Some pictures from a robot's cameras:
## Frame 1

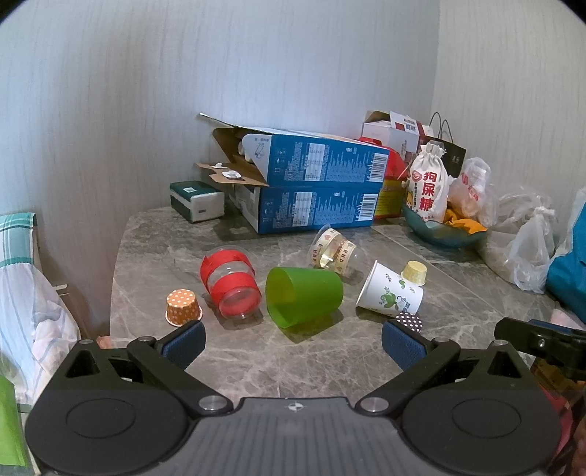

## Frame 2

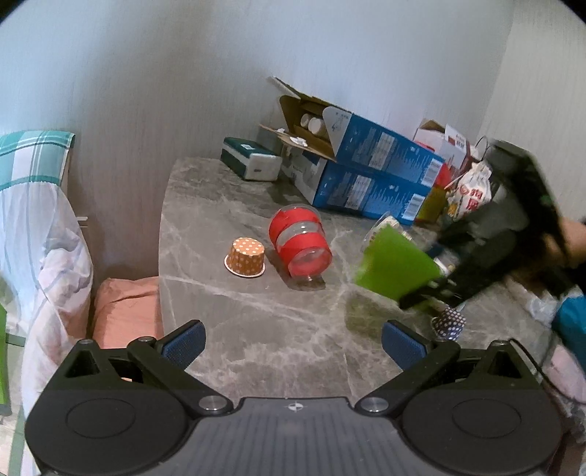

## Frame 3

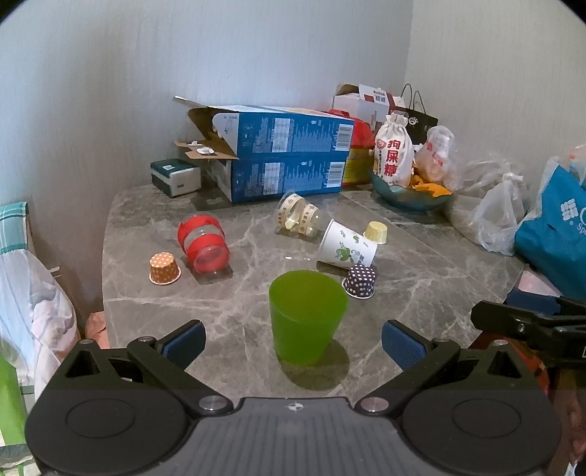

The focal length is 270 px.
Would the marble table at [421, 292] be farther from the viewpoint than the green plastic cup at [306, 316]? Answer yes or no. Yes
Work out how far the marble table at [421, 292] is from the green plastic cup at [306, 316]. Approximately 0.241 metres
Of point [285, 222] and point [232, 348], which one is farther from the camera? Point [285, 222]
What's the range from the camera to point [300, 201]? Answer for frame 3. Approximately 0.461 metres
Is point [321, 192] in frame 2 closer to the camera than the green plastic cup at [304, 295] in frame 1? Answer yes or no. No
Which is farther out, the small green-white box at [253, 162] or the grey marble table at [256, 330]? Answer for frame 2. The small green-white box
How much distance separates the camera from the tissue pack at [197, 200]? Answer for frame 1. Approximately 0.539 metres
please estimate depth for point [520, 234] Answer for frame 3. Approximately 0.490 metres
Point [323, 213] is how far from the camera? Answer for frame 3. Approximately 0.577 metres
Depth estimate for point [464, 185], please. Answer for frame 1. Approximately 0.538 metres
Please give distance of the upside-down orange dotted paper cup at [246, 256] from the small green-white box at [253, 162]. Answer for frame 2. Approximately 0.310 metres
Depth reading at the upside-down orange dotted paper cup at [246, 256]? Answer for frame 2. Approximately 0.288 metres
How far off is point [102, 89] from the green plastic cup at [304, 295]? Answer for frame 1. Approximately 0.630 metres
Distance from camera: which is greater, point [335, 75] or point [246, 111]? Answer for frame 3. Point [335, 75]
